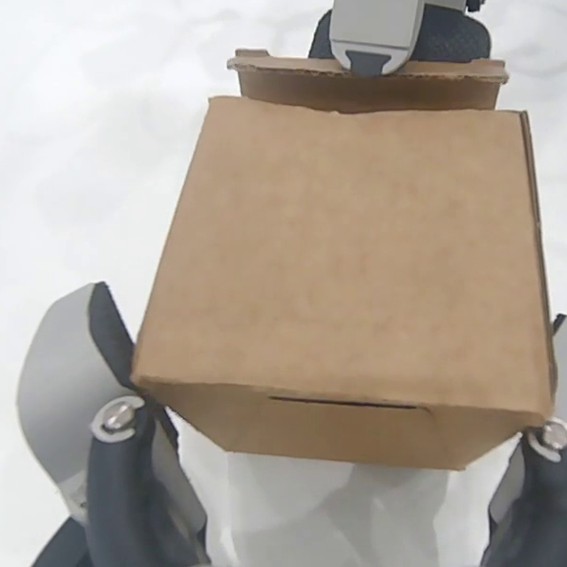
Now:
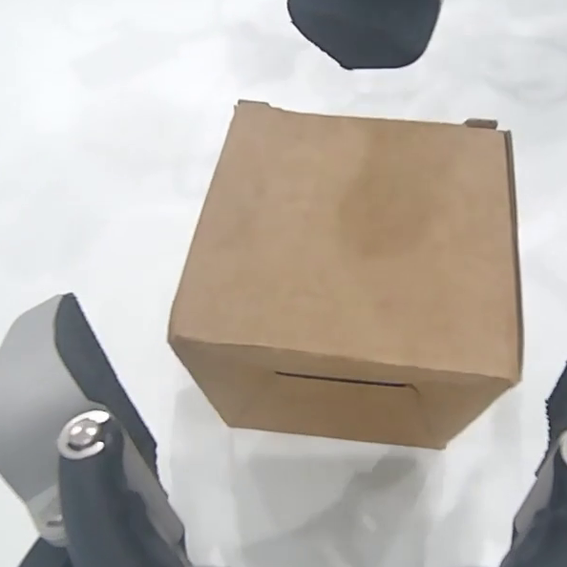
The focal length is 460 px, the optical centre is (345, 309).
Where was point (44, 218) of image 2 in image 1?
[30, 220]
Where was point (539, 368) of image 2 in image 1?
hidden
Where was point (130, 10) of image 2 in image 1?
out of view
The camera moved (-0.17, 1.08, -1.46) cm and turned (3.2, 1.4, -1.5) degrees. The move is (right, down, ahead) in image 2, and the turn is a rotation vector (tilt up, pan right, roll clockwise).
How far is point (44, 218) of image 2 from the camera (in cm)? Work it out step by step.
Match in image 1: (30, 220)
Lens distortion: too large to triangulate
Estimated depth ≈ 21.4 cm
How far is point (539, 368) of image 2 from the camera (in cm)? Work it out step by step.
Match in image 1: hidden, so can't triangulate
Estimated depth ≈ 18.4 cm
